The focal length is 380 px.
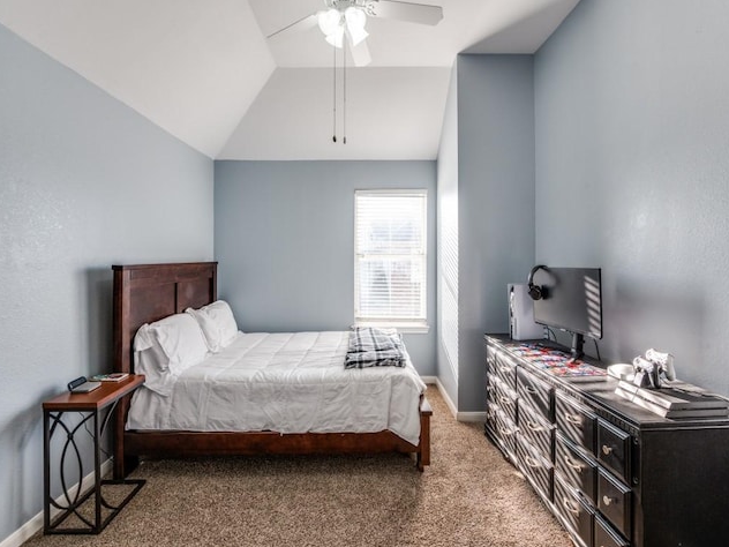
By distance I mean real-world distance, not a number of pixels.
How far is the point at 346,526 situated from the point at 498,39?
3614 mm

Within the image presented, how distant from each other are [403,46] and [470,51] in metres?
0.58

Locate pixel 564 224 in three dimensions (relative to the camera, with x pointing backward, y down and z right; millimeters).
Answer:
(-2851, -371, 1512)

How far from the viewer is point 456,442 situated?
2.91 metres

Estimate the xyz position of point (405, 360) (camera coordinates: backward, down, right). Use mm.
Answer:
(-2765, 639, 299)

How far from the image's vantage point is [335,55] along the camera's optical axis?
331cm

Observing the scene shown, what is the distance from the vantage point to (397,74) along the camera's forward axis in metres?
3.53

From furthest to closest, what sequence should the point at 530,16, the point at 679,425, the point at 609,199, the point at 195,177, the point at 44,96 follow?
the point at 195,177 > the point at 530,16 > the point at 609,199 > the point at 44,96 > the point at 679,425

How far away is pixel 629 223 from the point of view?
7.16 feet

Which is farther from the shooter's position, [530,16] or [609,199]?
[530,16]

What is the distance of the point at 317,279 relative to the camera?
4.36 meters

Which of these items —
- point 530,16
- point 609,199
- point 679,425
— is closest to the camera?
point 679,425

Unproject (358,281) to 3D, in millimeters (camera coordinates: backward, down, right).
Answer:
(-4429, 88, -77)

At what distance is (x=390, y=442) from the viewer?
2.50m

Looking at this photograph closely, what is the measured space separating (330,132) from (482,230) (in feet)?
6.47

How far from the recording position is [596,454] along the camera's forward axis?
165 cm

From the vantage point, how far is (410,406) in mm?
2511

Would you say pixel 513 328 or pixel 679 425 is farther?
pixel 513 328

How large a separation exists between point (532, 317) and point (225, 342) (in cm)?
266

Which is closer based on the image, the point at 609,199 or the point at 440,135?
the point at 609,199

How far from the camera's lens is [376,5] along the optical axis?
1.97m

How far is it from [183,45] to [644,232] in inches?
123

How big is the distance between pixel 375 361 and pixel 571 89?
2.44m
